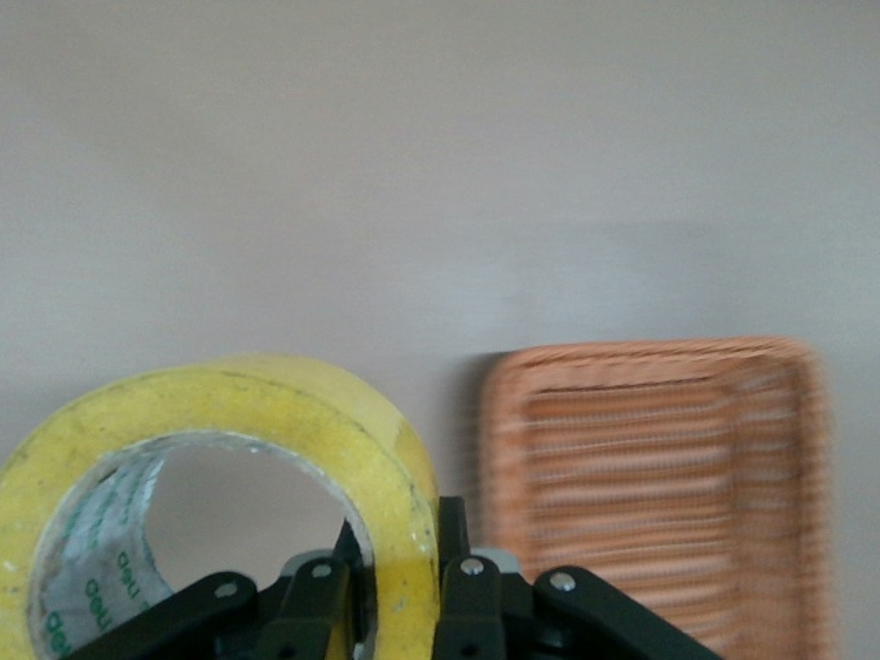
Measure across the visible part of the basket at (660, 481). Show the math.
Actual size: about 24.8 cm
Edges: (480, 504), (830, 497)
Size in the image = sqrt((830 - 480)^2 + (504 - 497)^2) = 350 px
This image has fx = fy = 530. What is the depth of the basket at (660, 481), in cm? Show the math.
Depth = focal length * actual size / size in the image = 530 * 24.8 / 350 = 37.6 cm
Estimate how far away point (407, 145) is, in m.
0.399
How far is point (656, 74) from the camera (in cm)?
43.0
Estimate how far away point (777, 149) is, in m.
0.443
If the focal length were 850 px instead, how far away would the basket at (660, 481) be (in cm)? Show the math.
Depth = focal length * actual size / size in the image = 850 * 24.8 / 350 = 60.2 cm
